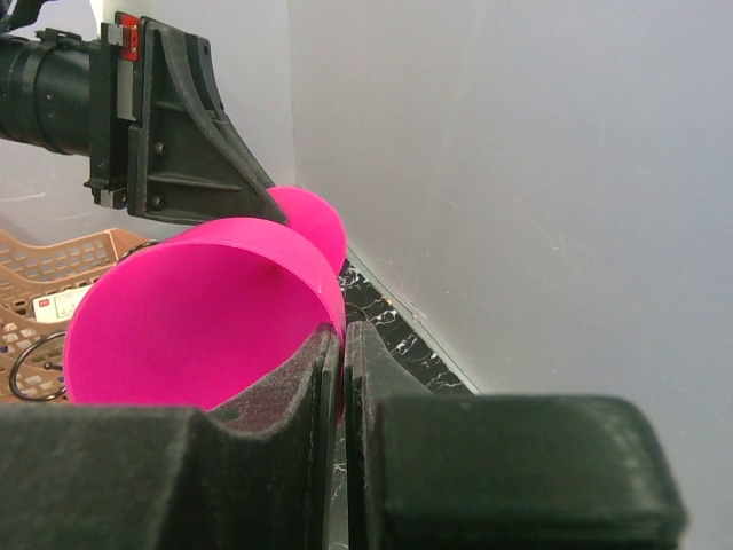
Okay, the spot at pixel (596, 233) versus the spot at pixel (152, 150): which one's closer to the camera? the spot at pixel (152, 150)
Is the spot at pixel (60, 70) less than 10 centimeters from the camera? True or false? false
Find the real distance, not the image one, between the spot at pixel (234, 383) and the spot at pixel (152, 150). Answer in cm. 14.5 centimeters
